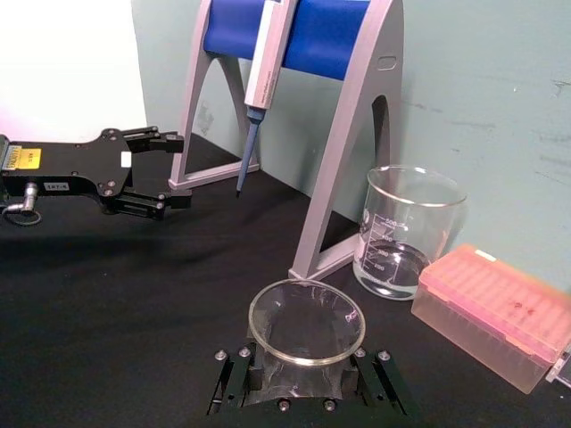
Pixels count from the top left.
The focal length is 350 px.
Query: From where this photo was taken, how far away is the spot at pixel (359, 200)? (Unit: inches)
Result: Roughly 19.2 inches.
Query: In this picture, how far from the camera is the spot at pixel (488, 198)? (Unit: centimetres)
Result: The depth is 35.5 centimetres.
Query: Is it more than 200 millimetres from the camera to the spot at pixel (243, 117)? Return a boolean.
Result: True
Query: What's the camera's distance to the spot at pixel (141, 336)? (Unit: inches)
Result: It's 11.9 inches away.
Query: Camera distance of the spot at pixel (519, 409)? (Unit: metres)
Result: Its depth is about 0.269 metres.
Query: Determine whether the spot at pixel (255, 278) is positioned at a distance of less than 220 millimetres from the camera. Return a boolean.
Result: False
